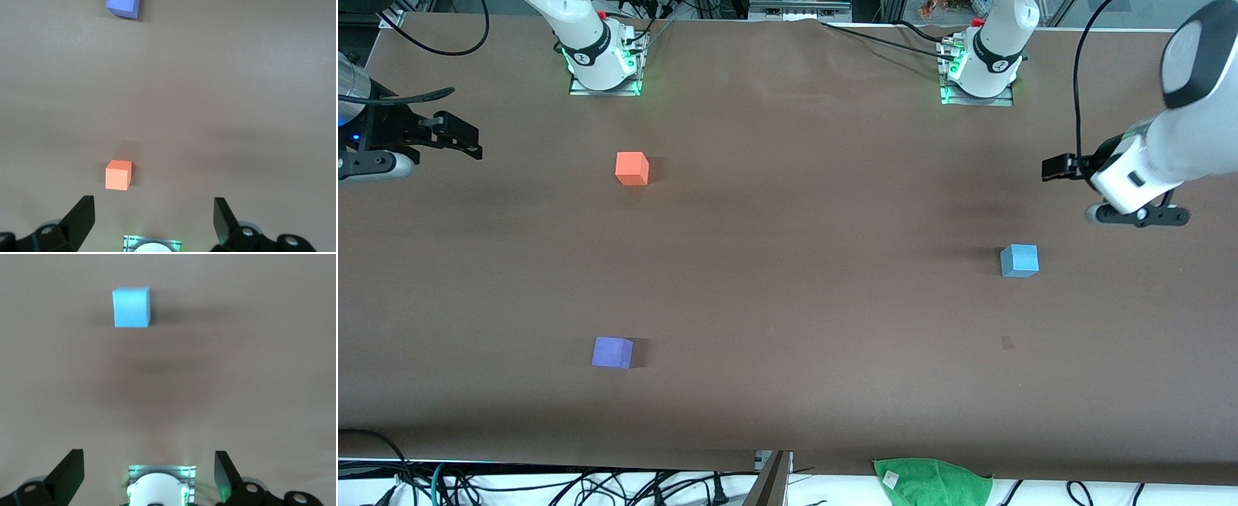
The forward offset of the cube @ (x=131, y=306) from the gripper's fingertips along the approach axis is 220mm.
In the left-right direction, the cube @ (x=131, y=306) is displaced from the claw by 44mm left.
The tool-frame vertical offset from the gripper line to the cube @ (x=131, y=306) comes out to 150mm up.
